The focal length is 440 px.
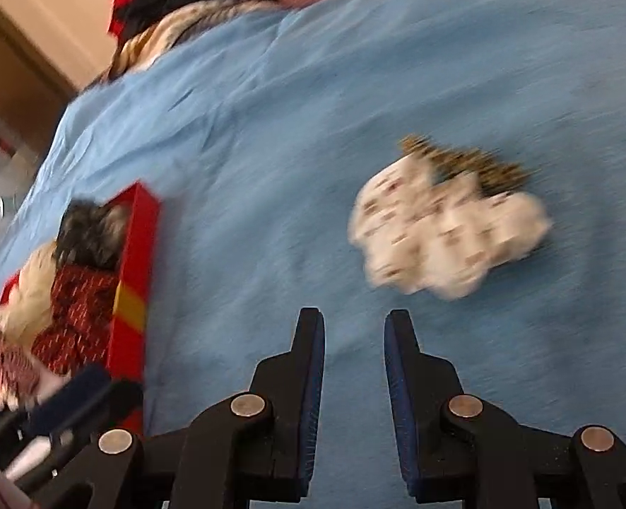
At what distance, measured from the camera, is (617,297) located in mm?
150

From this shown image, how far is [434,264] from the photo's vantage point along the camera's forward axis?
0.556ft

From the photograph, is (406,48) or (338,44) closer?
(406,48)

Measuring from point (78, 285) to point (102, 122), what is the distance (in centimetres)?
43.2

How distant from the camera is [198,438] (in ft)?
0.234

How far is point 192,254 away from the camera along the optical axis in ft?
1.058

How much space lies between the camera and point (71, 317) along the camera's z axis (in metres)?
0.294

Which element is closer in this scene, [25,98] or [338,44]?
[338,44]

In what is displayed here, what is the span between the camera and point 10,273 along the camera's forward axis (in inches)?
22.15

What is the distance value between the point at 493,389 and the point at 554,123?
5.83 inches

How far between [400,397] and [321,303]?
14.8 centimetres

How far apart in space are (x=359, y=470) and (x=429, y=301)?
8.6 cm

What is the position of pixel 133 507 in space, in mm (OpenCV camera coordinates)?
(-32, 45, 62)

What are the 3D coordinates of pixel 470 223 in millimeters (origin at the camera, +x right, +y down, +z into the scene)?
(63, -12, 166)

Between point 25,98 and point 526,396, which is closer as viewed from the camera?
point 526,396

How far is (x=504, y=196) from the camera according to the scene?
0.566ft

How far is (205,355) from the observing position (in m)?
0.263

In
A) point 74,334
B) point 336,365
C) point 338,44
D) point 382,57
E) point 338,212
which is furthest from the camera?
point 338,44

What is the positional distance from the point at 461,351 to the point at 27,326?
15.16 inches

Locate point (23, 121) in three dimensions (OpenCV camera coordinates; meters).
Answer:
(-0.847, -0.352, 1.010)

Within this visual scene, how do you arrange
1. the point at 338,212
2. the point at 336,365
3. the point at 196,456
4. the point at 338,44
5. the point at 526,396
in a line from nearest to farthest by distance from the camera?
the point at 196,456, the point at 526,396, the point at 336,365, the point at 338,212, the point at 338,44

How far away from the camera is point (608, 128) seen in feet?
0.606

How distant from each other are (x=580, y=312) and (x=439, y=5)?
308mm
